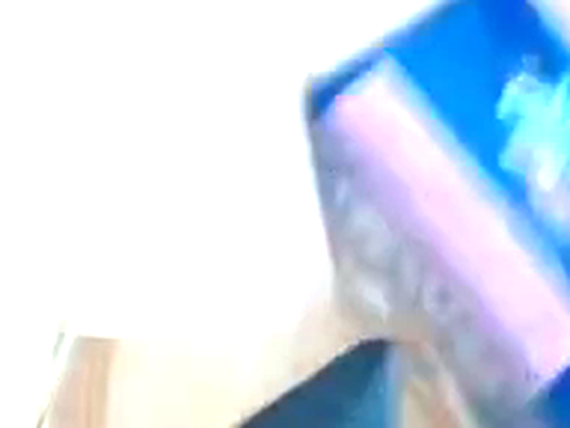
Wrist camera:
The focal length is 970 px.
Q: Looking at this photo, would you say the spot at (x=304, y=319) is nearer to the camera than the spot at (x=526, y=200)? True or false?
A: False
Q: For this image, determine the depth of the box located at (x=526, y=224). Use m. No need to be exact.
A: 0.14 metres
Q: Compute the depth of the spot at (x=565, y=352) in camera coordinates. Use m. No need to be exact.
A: 0.13 metres
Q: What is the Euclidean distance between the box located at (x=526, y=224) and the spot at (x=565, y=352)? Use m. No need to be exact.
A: 0.02 metres
